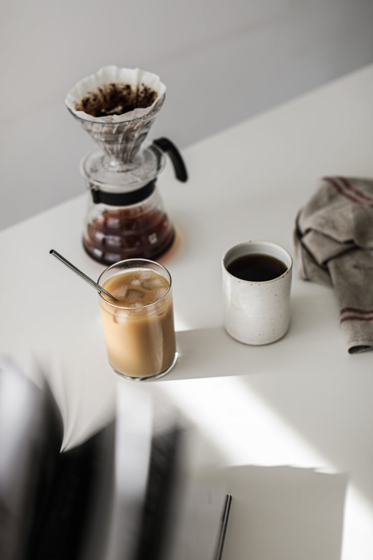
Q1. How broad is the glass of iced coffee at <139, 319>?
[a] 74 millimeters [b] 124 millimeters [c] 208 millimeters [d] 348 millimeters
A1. [a] 74 millimeters

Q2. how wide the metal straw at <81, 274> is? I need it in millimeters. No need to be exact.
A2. 5 millimeters

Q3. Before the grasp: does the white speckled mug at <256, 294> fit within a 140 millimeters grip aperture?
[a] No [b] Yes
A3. [b] Yes

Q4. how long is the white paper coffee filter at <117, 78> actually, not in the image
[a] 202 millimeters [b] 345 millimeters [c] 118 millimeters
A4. [c] 118 millimeters

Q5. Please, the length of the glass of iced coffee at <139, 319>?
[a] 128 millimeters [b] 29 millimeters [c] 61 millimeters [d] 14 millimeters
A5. [a] 128 millimeters

